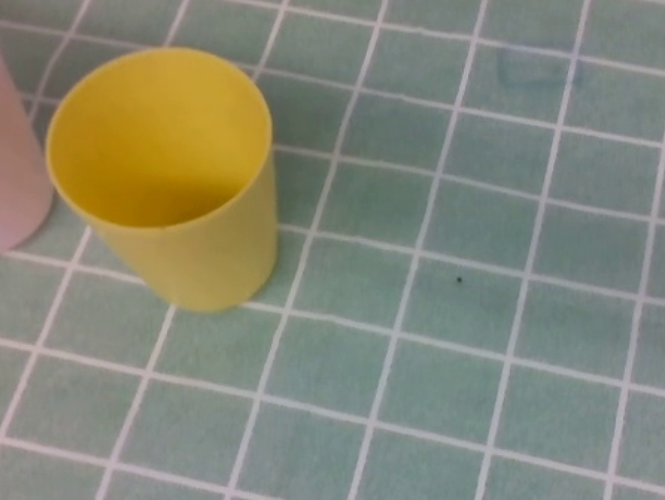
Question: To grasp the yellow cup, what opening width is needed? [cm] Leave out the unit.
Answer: 9.6

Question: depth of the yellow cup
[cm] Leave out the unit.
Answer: 36.1

